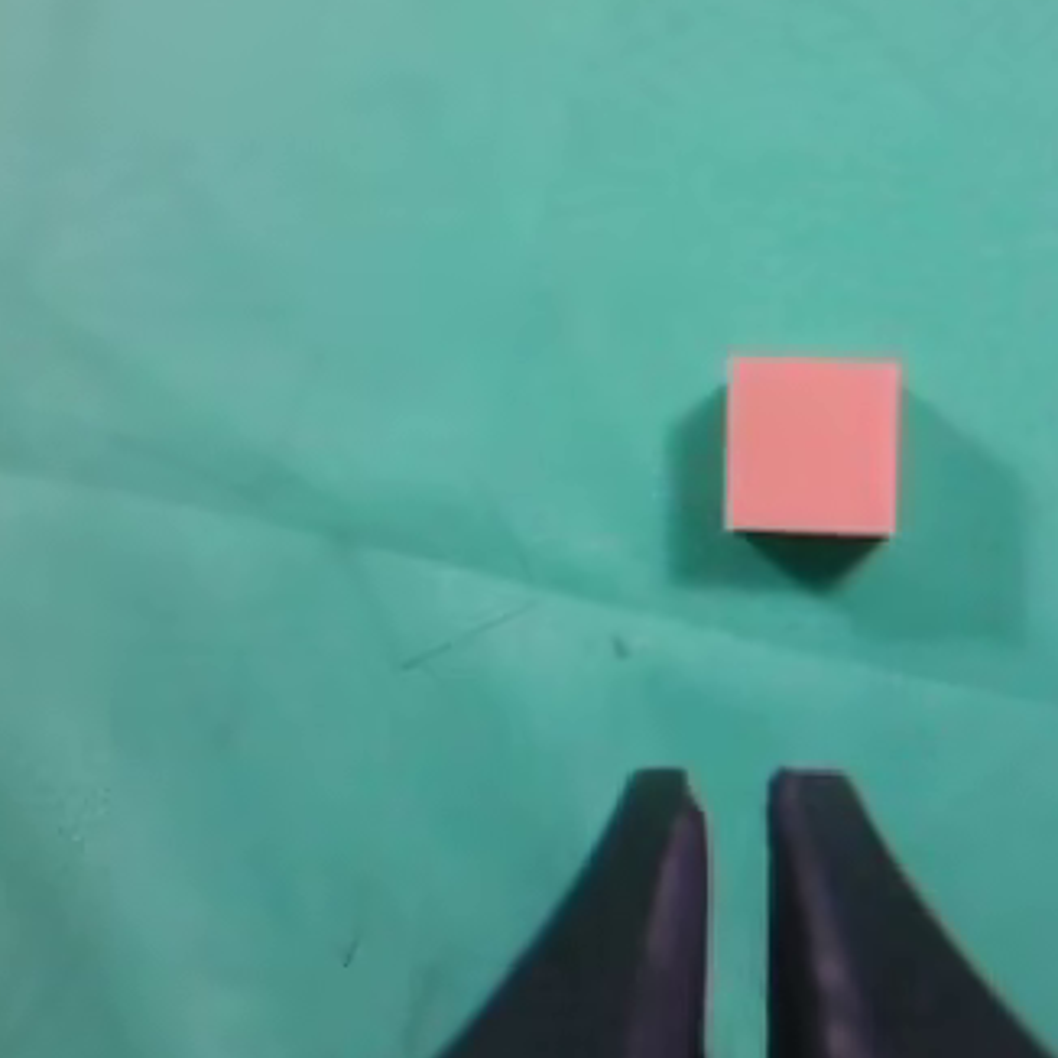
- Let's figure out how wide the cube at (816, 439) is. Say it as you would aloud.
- four centimetres
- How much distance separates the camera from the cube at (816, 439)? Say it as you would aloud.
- thirty-three centimetres
